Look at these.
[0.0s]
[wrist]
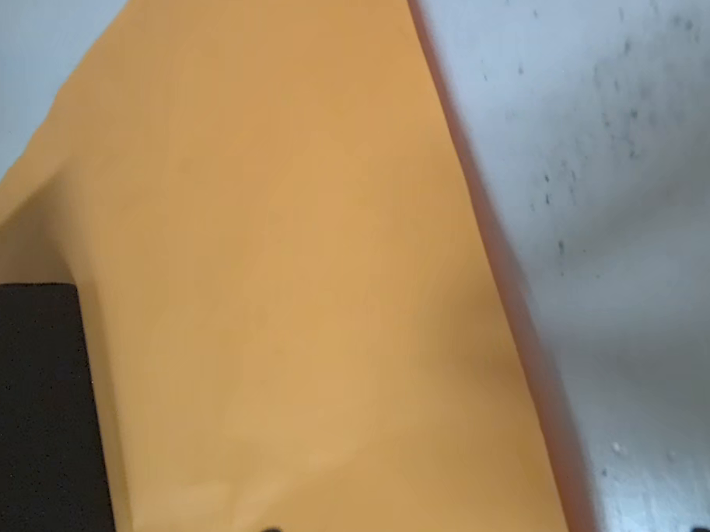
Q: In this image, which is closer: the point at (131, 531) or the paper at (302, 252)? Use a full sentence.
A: Out of the point at (131, 531) and the paper at (302, 252), closest to the camera is the paper at (302, 252).
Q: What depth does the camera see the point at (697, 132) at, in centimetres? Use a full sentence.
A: The point at (697, 132) is at a depth of 9.3 centimeters.
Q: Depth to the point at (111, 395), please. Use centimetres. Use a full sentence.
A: The distance between the lens and the point at (111, 395) is 26.7 centimeters.
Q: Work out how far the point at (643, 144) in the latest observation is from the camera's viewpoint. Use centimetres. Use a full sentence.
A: From the look of it, the point at (643, 144) in the latest observation is 10.0 centimeters from the camera.
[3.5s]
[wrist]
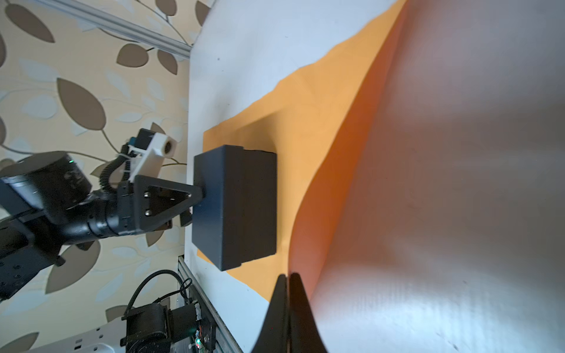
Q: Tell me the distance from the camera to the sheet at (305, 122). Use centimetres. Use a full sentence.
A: Along the camera's viewing axis, the sheet at (305, 122) is 22.2 centimeters out.
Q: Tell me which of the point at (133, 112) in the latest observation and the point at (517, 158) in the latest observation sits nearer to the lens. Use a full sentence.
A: When the point at (133, 112) in the latest observation and the point at (517, 158) in the latest observation are compared by distance to the camera, the closer is the point at (517, 158) in the latest observation.
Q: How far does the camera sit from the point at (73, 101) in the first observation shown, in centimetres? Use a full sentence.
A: The camera sees the point at (73, 101) in the first observation shown at a depth of 29.0 centimeters.
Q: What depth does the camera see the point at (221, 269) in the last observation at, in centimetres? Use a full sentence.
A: The point at (221, 269) in the last observation appears at a camera distance of 21.1 centimeters.
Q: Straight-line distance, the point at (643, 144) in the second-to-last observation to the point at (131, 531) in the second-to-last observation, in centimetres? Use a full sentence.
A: In the real scene, the point at (643, 144) in the second-to-last observation and the point at (131, 531) in the second-to-last observation are separated by 25.7 centimeters, point to point.
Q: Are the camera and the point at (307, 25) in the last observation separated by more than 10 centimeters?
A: yes
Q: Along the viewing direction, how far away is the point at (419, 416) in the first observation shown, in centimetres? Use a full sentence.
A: The camera is separated from the point at (419, 416) in the first observation shown by 14.5 centimeters.
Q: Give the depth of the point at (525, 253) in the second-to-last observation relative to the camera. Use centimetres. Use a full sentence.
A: The point at (525, 253) in the second-to-last observation lies at roughly 12.1 centimeters from the camera.
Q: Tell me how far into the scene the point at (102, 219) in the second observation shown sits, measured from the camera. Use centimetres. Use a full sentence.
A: The estimated depth of the point at (102, 219) in the second observation shown from the camera is 26.3 centimeters.
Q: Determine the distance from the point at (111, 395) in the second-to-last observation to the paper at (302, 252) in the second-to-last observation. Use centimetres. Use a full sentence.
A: Going straight from the point at (111, 395) in the second-to-last observation to the paper at (302, 252) in the second-to-last observation covers 14.0 centimeters.
